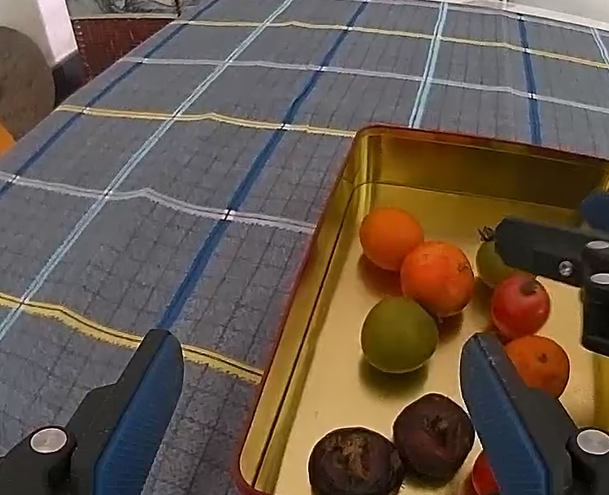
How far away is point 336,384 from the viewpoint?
9.77 inches

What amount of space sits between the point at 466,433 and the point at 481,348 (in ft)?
0.38

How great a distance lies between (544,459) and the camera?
0.07m

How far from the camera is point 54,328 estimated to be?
10.84 inches

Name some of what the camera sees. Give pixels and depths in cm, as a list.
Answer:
- plaid cloth [193,157]: 38.6 cm

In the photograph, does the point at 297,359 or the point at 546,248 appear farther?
the point at 297,359

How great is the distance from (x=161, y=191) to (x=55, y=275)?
0.10m

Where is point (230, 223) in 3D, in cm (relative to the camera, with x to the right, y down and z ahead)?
(-4.8, -1.5, 33.3)

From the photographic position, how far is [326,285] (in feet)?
0.94

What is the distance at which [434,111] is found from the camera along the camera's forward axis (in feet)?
1.36

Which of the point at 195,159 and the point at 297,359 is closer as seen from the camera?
the point at 297,359

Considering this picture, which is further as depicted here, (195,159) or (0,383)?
(195,159)

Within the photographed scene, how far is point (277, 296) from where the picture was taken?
288 mm

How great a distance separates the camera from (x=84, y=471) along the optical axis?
0.231ft

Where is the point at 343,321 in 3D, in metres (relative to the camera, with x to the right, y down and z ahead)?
(0.021, 0.040, 0.275)

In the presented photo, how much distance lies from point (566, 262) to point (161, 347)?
0.413 feet

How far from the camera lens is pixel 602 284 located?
0.12 meters

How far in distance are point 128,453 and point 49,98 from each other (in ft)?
5.88
